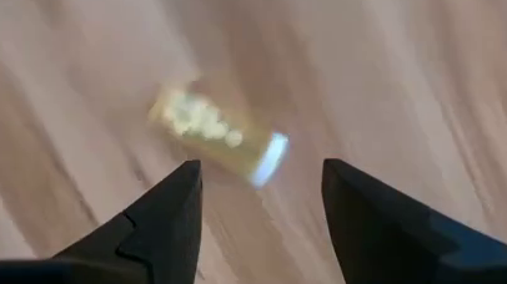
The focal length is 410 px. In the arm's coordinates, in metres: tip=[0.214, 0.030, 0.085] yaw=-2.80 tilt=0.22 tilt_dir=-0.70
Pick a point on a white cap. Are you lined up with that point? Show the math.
White cap: pixel (279, 143)
Going straight down, the gripper lands at: (273, 111)
Error right in the image: about 0.003 m
Error up in the image: about -0.018 m
Image right, in the arm's axes = (cos(yaw), sin(yaw)) = (cos(-2.80), sin(-2.80)) = (-0.942, -0.335)
Image up, in the arm's axes = (-sin(yaw), cos(yaw)) = (0.335, -0.942)
Move = error right * image right + error up * image up = 0.003 * (-0.942, -0.335) + (-0.018) * (0.335, -0.942) = (-0.009, 0.016) m
Goal = tip + move = (0.214, 0.030) + (-0.009, 0.016) = (0.205, 0.046) m
Length of the move = sqrt((-0.009)^2 + 0.016^2) = 0.018 m
Lined up (within 0.02 m)? 0.018 < 0.02, so yes
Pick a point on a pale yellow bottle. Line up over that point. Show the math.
Pale yellow bottle: pixel (226, 136)
Going straight down, the gripper lands at: (273, 111)
Error right in the image: about -0.024 m
Error up in the image: about -0.014 m
Image right, in the arm's axes = (cos(yaw), sin(yaw)) = (cos(-2.80), sin(-2.80)) = (-0.942, -0.335)
Image up, in the arm's axes = (-sin(yaw), cos(yaw)) = (0.335, -0.942)
Move = error right * image right + error up * image up = -0.024 * (-0.942, -0.335) + (-0.014) * (0.335, -0.942) = (0.018, 0.021) m
Goal = tip + move = (0.214, 0.030) + (0.018, 0.021) = (0.232, 0.051) m
Length of the move = sqrt(0.018^2 + 0.021^2) = 0.028 m
Already lined up (within 0.02 m)? 0.028 >= 0.02, so no
